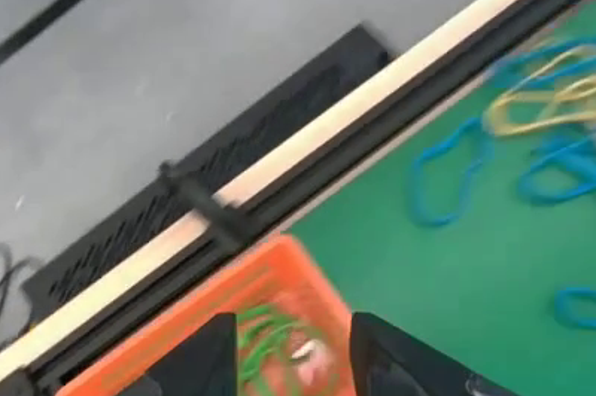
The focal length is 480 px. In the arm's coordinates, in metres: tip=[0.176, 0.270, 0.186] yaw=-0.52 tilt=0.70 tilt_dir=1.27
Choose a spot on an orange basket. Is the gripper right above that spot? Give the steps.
Orange basket: at (276, 276)
Going straight down, the gripper lands at: (325, 385)
Gap right in the picture ≈ -0.023 m
Gap up in the picture ≈ 0.059 m
Picture right, in the arm's axes = (cos(yaw), sin(yaw)) = (cos(-0.52), sin(-0.52)) = (0.868, -0.497)
Picture up, in the arm's axes = (-sin(yaw), cos(yaw)) = (0.497, 0.868)
Move = gap right * picture right + gap up * picture up = -0.023 * (0.868, -0.497) + 0.059 * (0.497, 0.868) = (0.009, 0.063) m
Goal = tip + move = (0.176, 0.270) + (0.009, 0.063) = (0.185, 0.333) m
Length of the move = sqrt(0.009^2 + 0.063^2) = 0.064 m
Lined up (within 0.02 m)? 0.064 >= 0.02, so no
